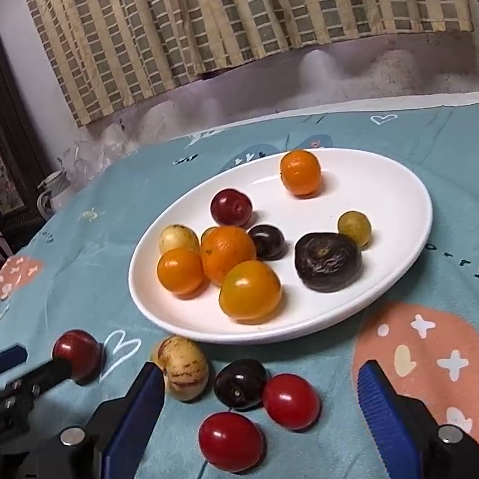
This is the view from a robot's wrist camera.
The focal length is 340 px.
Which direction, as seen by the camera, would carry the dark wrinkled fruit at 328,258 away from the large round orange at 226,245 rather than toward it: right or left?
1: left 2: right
2
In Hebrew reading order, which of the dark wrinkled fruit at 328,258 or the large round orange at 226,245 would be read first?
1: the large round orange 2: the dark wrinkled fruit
2
